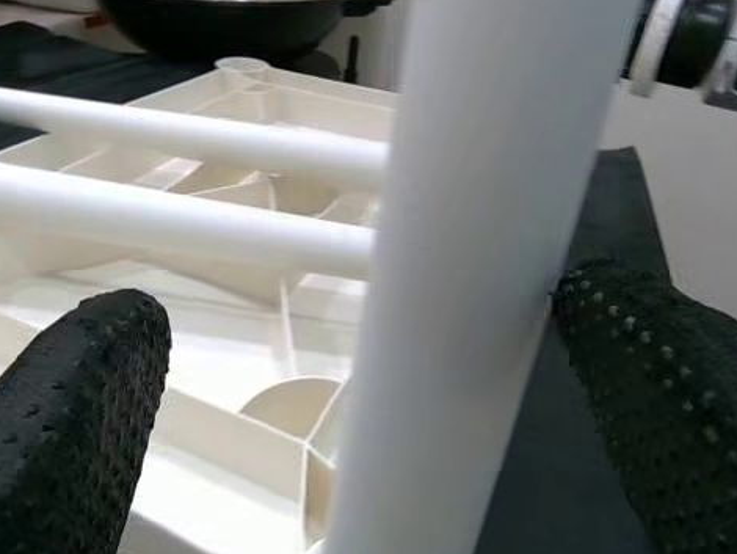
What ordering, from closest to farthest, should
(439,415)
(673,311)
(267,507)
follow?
(673,311), (439,415), (267,507)

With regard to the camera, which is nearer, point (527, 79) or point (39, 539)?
point (39, 539)

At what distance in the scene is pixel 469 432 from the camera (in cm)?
11.9

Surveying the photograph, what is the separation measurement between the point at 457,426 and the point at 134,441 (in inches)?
2.35

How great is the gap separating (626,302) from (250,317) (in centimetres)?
23.4

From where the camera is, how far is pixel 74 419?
0.065 metres

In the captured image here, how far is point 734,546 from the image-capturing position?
0.218 feet

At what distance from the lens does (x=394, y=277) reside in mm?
110

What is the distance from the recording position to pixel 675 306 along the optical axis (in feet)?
0.277

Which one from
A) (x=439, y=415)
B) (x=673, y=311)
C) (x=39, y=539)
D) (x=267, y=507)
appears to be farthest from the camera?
(x=267, y=507)

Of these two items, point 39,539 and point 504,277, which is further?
point 504,277

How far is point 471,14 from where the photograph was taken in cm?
9.1

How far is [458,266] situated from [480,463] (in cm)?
4.4

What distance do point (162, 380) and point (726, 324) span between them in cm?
7.7

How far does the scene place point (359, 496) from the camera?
0.133m

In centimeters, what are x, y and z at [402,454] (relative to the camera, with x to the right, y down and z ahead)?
(0.6, 3.4, 12.3)

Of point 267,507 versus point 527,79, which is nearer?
point 527,79

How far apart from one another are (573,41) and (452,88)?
0.059 feet

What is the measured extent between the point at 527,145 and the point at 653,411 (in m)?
0.041

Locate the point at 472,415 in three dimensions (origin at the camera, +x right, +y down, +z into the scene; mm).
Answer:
(18, 25, 117)

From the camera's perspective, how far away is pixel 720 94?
13.37 inches

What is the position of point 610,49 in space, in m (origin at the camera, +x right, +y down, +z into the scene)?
(0.035, -0.033, 0.094)

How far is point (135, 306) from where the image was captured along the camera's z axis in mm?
88
